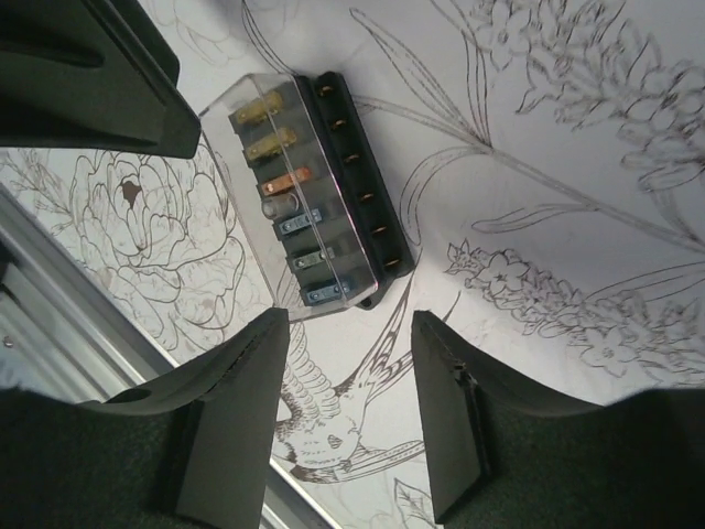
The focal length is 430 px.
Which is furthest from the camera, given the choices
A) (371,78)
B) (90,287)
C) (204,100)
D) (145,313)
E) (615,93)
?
(90,287)

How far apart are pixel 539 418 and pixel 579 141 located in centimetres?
14.2

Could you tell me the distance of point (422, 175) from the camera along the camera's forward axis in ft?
0.615

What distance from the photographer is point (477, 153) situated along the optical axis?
0.580 feet

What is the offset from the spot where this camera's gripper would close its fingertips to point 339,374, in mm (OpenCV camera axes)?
(-3, 38, 79)

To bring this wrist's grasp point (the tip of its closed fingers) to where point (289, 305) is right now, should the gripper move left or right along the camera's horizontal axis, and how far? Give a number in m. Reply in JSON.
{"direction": "left", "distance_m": 0.024}

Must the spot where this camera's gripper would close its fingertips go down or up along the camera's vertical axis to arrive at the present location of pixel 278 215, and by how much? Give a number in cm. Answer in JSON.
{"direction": "up", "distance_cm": 3.9}

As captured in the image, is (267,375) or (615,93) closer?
(267,375)

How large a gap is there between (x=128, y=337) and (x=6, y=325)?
0.123 meters

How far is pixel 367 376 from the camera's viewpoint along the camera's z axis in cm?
22.2

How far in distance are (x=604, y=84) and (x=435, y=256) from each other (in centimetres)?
9.0

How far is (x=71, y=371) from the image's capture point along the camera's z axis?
317 mm

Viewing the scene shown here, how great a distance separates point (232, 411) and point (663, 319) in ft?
0.540

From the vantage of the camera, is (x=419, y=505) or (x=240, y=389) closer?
(x=240, y=389)

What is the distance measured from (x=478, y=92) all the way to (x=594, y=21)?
0.145 feet

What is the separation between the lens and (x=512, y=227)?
178 millimetres

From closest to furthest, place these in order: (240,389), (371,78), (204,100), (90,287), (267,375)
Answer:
(240,389) < (267,375) < (371,78) < (204,100) < (90,287)

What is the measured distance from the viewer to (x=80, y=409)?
0.041 m

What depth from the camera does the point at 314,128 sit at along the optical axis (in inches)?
6.97

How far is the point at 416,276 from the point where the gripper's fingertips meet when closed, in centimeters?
6.2

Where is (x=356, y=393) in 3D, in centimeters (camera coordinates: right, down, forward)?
(0.0, 6.7, 22.7)

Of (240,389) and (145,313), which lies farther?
(145,313)

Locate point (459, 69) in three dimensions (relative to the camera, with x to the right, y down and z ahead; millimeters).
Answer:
(41, -79, 172)

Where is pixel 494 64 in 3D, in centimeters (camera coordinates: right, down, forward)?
(5.4, -7.9, 16.7)

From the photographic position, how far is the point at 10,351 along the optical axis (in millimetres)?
338

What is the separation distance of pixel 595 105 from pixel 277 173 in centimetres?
12.3

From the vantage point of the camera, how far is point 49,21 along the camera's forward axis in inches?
3.97
